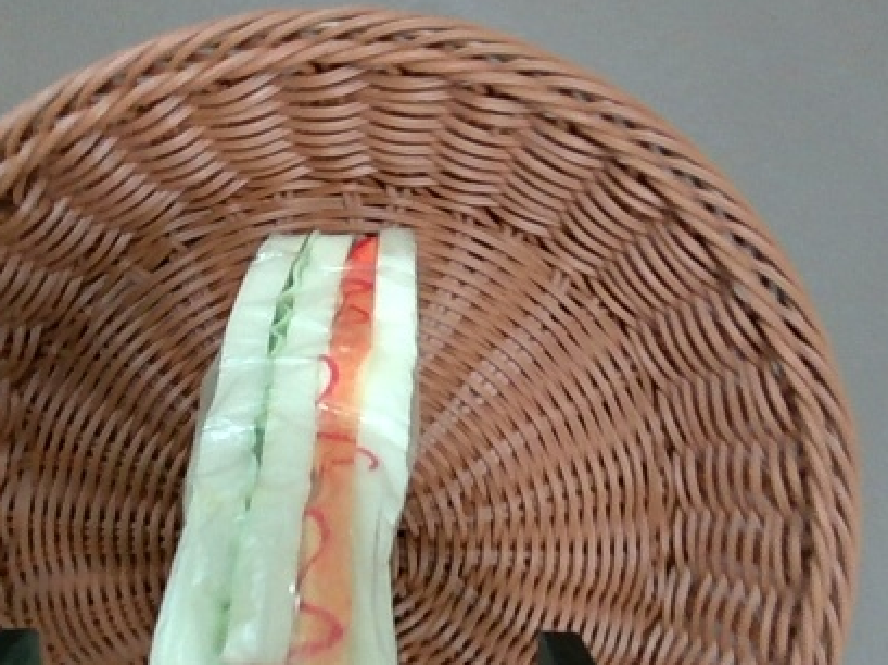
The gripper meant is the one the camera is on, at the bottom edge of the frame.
[request] What's the along-axis gap between the gripper tips and the wicker basket seen at <632, 385>, in cm?
[reply] Approximately 11 centimetres
[request] Which way is the wicker basket seen at <632, 385> from the fingertips, left or right, and how far, in cm?
[reply] Right by 10 centimetres
[request] Looking through the gripper camera, what's the vertical distance between the gripper's aim line and the wicker basket seen at <632, 385>, in cm?
[reply] Up by 3 centimetres
